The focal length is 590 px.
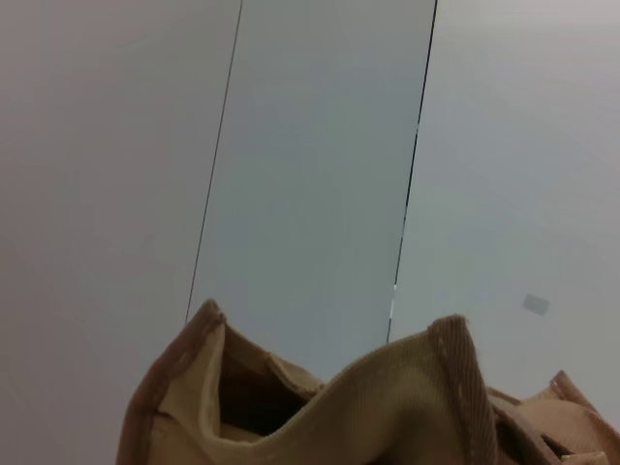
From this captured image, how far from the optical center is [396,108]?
2.877 feet

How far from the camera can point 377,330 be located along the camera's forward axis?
0.874 m

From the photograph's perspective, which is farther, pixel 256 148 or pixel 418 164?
pixel 418 164

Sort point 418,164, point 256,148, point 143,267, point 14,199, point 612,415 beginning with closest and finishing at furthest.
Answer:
point 14,199
point 143,267
point 256,148
point 612,415
point 418,164

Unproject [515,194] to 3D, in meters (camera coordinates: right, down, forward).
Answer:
(0.302, -0.058, 0.845)

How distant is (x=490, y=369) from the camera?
820 mm

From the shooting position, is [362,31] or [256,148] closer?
[256,148]

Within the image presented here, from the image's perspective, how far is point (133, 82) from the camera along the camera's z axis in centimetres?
50.7

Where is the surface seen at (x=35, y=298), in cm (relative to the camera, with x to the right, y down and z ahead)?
(-20.5, 4.9, 45.5)

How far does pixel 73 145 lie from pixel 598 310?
66.6 cm

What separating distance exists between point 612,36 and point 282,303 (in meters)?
0.592

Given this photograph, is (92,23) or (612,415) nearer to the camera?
(92,23)

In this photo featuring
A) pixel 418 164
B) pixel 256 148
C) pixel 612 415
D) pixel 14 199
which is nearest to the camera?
pixel 14 199

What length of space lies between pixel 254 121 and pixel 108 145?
18.3cm

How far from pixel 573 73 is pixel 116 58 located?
2.107 feet

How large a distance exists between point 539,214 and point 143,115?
565mm

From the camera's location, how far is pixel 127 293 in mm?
519

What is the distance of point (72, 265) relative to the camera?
0.476 m

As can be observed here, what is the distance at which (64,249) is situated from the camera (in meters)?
0.469

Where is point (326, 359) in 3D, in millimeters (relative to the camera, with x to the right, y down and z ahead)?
(30, 163, 769)

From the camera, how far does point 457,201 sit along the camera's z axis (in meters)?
0.878

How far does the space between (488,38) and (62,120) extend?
67.4 cm

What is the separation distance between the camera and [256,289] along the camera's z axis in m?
0.650
